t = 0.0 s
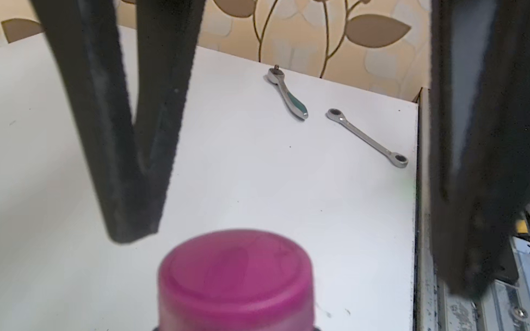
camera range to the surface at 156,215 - 9.9 cm
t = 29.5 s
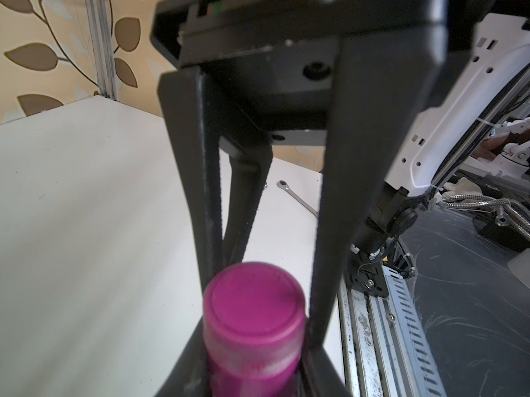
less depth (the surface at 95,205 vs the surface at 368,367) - The surface at 368,367
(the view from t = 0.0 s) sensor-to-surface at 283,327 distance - 7.0 cm
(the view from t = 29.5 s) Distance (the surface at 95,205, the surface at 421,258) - 61.5 cm
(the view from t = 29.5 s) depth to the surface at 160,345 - 23.6 cm
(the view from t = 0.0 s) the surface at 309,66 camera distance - 74.0 cm
